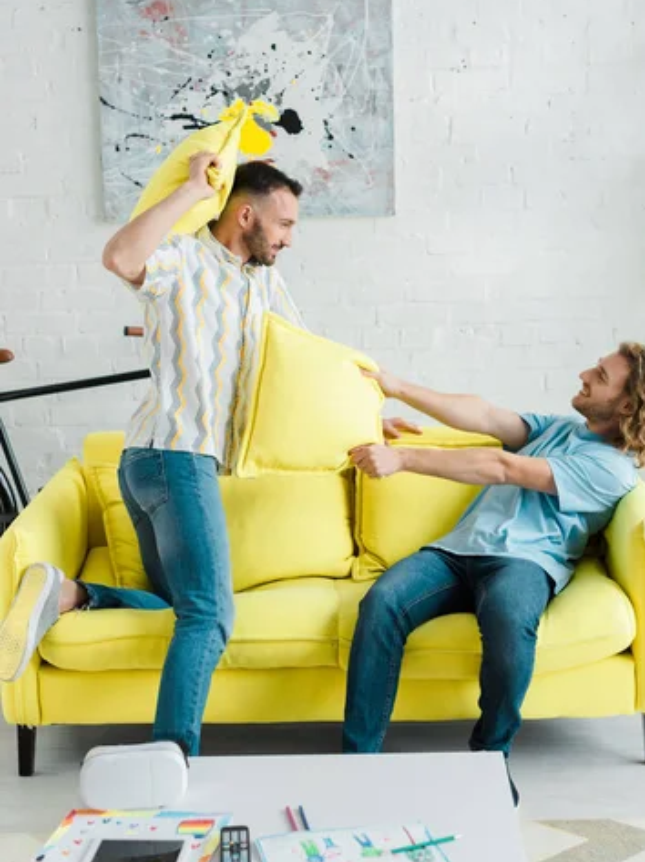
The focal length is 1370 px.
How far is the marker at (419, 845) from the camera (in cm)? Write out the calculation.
Opposite edges: (391, 852), (456, 837)
Real size across the line of sight ≈ 9.6 cm
Size in pixels = √((456 − 391)² + (852 − 837)²) = 67 px
Depth = focal length × real size / size in pixels = 1370 × 9.6 / 67 = 196.3 cm
